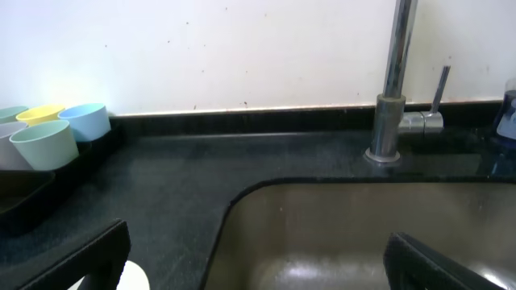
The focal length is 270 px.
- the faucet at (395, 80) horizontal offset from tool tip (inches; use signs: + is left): -7.2
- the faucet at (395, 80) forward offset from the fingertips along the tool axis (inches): 11.4
